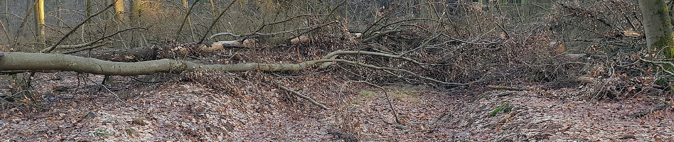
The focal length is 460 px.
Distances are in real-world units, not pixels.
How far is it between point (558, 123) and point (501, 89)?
11.9 feet

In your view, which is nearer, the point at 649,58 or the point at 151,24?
the point at 649,58

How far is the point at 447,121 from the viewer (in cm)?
795

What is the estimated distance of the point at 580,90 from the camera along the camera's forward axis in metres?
7.62

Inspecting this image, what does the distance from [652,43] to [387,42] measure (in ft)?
20.1

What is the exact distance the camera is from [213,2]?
13.2m

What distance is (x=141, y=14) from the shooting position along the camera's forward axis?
11250 mm

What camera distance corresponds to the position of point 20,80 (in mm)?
6996

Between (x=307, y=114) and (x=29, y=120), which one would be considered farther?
(x=307, y=114)

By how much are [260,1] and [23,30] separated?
236 inches

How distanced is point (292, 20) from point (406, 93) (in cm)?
318

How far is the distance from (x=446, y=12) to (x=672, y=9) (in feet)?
17.3

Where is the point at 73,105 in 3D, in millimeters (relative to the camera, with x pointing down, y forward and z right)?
(496, 6738, -3813)

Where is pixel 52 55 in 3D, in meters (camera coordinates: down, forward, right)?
(-0.21, 6.28, -3.84)

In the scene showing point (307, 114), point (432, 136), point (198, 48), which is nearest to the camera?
point (432, 136)

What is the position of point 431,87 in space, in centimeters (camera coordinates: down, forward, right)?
(39, 1111, 227)

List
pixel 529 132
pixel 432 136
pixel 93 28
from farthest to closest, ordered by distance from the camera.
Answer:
pixel 93 28
pixel 432 136
pixel 529 132

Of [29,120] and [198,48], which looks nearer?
[29,120]

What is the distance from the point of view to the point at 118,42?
431 inches

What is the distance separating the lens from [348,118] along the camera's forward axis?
6.77 metres

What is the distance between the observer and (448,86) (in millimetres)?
11250

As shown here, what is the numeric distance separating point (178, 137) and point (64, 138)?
1261 millimetres

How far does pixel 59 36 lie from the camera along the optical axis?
36.4 ft
